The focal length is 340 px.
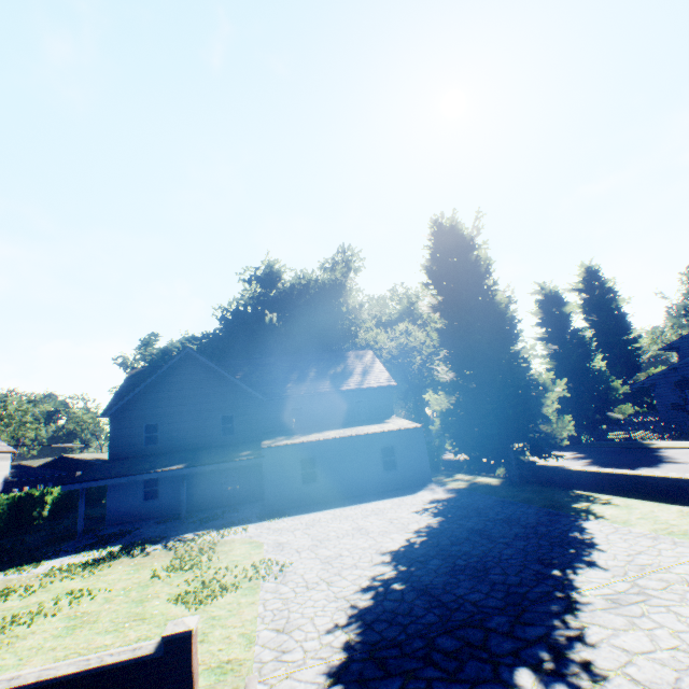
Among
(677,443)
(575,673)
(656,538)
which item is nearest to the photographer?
(575,673)

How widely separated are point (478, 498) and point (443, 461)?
467 inches

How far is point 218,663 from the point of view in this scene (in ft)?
19.3

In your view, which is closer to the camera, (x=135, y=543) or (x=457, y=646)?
(x=457, y=646)

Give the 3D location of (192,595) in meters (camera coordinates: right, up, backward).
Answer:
(-3.91, -6.46, -8.85)

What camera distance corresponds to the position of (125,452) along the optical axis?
2312 centimetres

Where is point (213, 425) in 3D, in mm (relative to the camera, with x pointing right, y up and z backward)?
(-9356, -5814, -24641)

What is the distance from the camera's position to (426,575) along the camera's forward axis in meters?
8.24

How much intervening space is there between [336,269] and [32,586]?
36881mm

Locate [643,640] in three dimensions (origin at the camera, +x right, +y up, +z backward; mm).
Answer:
(4309, -4262, -4969)

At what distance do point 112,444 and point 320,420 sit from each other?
1409cm

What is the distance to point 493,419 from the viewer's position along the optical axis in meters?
16.2

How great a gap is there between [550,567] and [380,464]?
45.6 feet

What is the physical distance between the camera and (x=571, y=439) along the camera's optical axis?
28.6 m

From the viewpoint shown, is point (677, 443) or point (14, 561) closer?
point (14, 561)

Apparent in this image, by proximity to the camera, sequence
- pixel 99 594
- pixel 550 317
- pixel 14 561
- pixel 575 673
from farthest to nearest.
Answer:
pixel 550 317
pixel 14 561
pixel 99 594
pixel 575 673

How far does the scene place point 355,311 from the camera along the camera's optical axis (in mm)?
40094

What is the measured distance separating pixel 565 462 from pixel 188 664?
2401 centimetres

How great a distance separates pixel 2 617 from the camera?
360 inches

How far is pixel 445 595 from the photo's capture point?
7152 millimetres

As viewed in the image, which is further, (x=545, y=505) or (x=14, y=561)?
(x=14, y=561)

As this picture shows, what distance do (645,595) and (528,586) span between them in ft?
6.28

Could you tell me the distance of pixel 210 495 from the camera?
23391 mm
